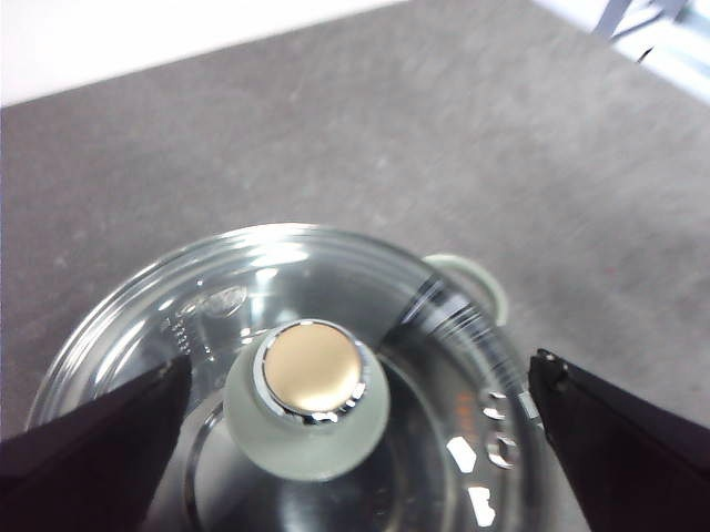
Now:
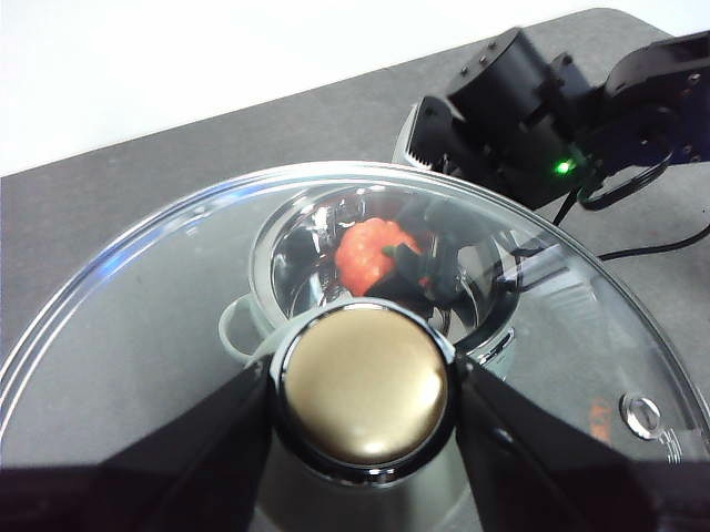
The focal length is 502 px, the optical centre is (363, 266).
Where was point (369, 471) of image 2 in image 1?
moved
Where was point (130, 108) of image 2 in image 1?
out of view
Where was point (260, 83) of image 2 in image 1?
[61, 63]
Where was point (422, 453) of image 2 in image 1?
moved
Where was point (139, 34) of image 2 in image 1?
out of view
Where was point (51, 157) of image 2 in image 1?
out of view
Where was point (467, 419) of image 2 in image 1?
on the gripper
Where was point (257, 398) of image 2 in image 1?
on the gripper
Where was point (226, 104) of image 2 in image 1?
[8, 95]
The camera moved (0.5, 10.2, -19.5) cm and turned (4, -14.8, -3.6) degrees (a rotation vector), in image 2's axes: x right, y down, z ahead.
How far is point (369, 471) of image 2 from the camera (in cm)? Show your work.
Same point in image 1: it moved, so can't triangulate
Depth ≈ 10.0 cm
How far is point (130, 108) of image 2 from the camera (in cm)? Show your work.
Same point in image 1: out of view, so can't triangulate
Depth ≈ 73.9 cm
